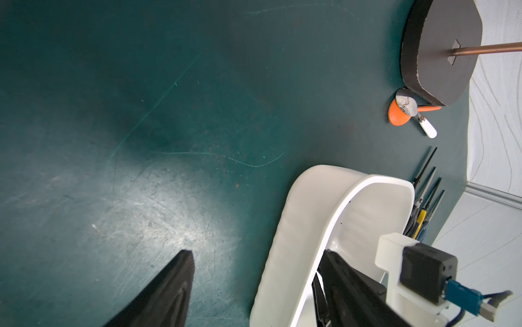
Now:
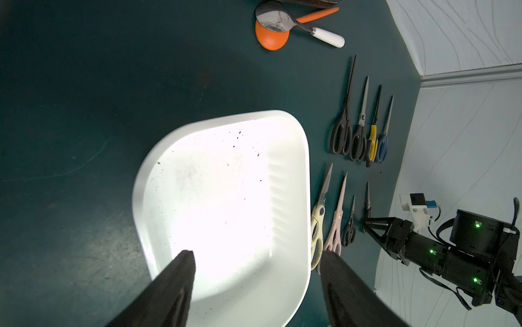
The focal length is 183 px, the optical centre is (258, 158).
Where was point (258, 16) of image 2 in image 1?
[397, 97]
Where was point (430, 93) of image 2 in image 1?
[471, 199]
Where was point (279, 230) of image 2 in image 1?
hidden
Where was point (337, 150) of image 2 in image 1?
hidden
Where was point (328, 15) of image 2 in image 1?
[432, 111]
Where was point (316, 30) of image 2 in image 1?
[424, 120]
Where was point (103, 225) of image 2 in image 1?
[250, 214]
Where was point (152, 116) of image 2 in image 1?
[312, 145]
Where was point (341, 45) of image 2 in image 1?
[432, 136]
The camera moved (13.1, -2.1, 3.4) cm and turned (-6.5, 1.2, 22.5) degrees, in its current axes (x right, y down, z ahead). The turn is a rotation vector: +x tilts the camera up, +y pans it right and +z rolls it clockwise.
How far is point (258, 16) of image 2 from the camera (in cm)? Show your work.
In image 1: (397, 97)
Lens distortion: small, but non-square pixels can throw off triangulation
Depth ≈ 19.9 cm
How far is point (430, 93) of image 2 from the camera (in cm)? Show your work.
In image 1: (471, 199)
Lens distortion: small
With the camera's turn undone = (471, 199) rotated by (6.5, -1.2, -22.5) degrees = (459, 96)
Parallax in x = 459 − 430 = 29 px
Pixels from centre = 459 − 258 = 201 px
Depth = (focal length × move right − pixels from centre × move ahead) ÷ parallax = (183 × 13.1 − 201 × 3.4) ÷ 29 = (2397.3 − 683.4) ÷ 29 = 1713.9 ÷ 29 = 59.1 cm
